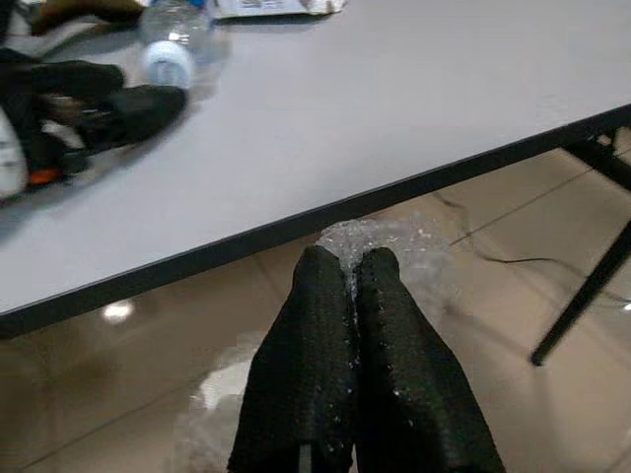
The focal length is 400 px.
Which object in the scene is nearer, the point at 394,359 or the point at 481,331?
the point at 394,359

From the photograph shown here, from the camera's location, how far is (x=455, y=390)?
0.191ft

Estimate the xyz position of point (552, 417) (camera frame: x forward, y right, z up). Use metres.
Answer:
(0.780, 0.465, -0.372)

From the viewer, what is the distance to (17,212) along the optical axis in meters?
0.20

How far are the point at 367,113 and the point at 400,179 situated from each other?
61mm

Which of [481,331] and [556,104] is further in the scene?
[481,331]

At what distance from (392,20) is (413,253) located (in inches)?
11.29

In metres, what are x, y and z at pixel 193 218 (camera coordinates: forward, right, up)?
(0.190, -0.058, 0.005)

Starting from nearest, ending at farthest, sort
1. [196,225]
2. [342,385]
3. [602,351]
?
[342,385] → [196,225] → [602,351]

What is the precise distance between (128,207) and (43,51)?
24.3cm

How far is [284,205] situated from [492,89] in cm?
15.6

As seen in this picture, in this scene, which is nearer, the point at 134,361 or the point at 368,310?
the point at 368,310

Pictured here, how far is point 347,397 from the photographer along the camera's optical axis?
5.5cm

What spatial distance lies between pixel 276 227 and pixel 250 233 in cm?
1.2

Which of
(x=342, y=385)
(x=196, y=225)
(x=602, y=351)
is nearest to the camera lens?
(x=342, y=385)

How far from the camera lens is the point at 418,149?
214 millimetres

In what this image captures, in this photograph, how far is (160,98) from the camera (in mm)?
234

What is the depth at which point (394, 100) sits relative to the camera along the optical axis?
0.811ft

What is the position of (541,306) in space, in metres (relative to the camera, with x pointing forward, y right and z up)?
(0.901, 0.513, -0.179)

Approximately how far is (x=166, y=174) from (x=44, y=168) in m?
0.06

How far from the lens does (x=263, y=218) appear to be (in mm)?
187

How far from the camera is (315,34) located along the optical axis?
323mm

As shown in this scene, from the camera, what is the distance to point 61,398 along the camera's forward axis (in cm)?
85.5
